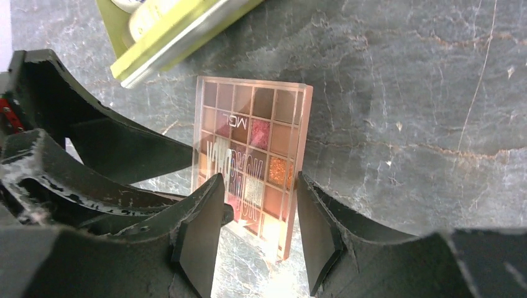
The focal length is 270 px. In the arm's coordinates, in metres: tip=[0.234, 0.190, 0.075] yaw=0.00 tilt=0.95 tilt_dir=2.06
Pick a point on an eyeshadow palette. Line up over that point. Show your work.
Eyeshadow palette: at (251, 112)
Where the gripper would land: (271, 176)
Offset right in the image ≈ -0.019 m
Offset up in the image ≈ 0.039 m
Image right, in the arm's axes = (cos(yaw), sin(yaw)) = (cos(0.00), sin(0.00)) = (1.000, 0.000)
Image up, in the arm's axes = (-sin(yaw), cos(yaw)) = (0.000, 1.000)
Move = offset right × image right + offset up × image up = -0.019 × (1.000, 0.000) + 0.039 × (0.000, 1.000) = (-0.019, 0.039) m
Target = tip + move = (0.234, 0.190) + (-0.019, 0.039) = (0.215, 0.229) m
Distance to move = √((-0.019)² + 0.039²) = 0.043 m
Already lined up (within 0.02 m)? 0.043 ≥ 0.02, so no
